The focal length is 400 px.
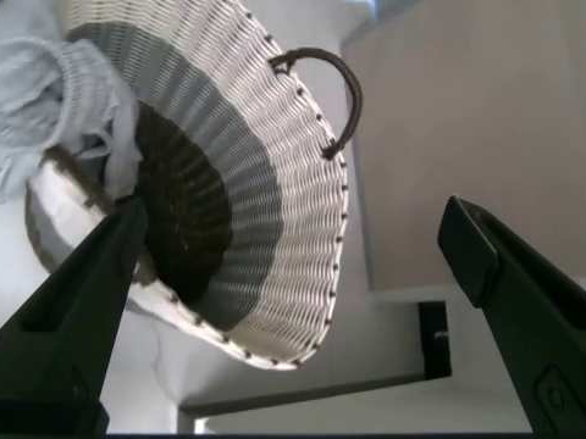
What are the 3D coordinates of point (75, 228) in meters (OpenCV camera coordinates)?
(-0.221, 0.009, 0.387)

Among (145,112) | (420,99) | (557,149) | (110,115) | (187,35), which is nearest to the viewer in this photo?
(110,115)

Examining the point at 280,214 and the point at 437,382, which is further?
the point at 437,382

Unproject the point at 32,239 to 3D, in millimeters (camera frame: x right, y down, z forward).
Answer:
(-456, 35, 660)

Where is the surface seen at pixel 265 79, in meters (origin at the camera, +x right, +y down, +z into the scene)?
(-0.037, -0.188, 0.532)

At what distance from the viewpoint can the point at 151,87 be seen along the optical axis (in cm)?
63.8

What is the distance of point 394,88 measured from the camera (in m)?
1.113

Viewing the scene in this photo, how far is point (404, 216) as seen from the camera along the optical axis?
3.522 ft

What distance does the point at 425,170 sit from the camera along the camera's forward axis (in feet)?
3.402

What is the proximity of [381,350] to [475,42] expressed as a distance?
0.827m

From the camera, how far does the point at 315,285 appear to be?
509 mm

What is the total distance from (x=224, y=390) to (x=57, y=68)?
75.2 centimetres

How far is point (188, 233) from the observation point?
77.4cm

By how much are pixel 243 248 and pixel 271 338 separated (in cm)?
21.5

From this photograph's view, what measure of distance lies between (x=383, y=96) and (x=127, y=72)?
743mm

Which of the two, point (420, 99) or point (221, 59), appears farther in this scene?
point (420, 99)

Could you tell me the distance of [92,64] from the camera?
0.255 m

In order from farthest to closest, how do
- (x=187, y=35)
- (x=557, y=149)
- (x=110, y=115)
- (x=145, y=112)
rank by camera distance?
1. (x=557, y=149)
2. (x=145, y=112)
3. (x=187, y=35)
4. (x=110, y=115)

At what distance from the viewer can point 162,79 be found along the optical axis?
61.9 cm

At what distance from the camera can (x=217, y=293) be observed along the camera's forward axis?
666mm

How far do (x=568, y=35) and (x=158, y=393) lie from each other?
1.088 metres

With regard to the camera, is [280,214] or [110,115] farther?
[280,214]

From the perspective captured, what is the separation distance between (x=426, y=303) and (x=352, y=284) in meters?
0.278
